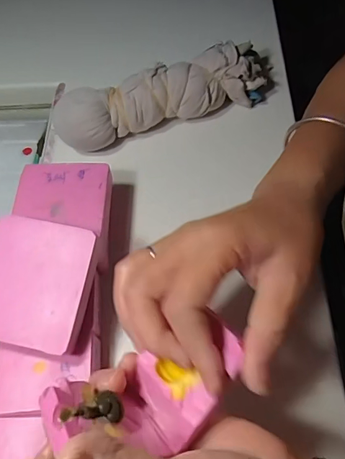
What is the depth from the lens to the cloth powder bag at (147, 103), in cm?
41.9
